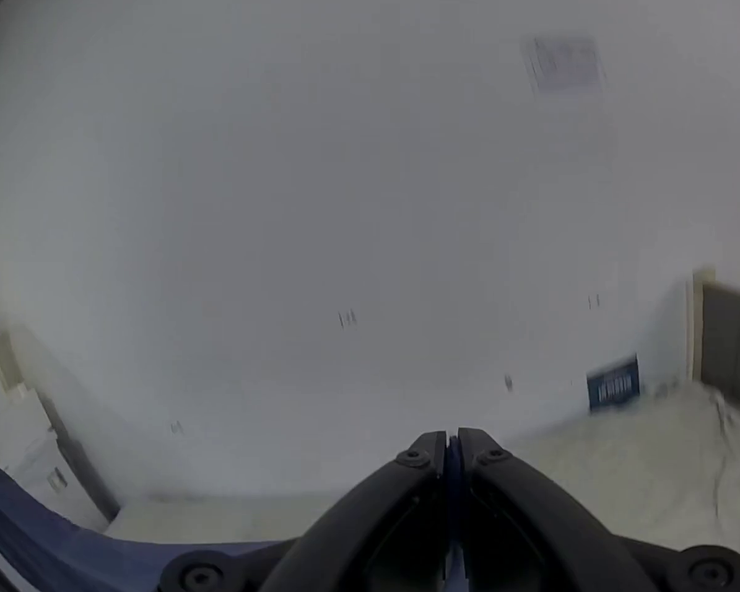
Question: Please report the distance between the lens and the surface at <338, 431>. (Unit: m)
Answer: 0.896 meters

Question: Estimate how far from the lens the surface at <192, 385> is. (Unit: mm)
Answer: 914 millimeters

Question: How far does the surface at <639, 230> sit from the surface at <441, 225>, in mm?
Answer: 533 millimeters

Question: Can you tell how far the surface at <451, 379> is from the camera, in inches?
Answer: 33.1 inches

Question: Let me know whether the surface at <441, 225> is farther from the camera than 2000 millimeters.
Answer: No

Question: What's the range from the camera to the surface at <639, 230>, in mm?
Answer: 713 millimeters

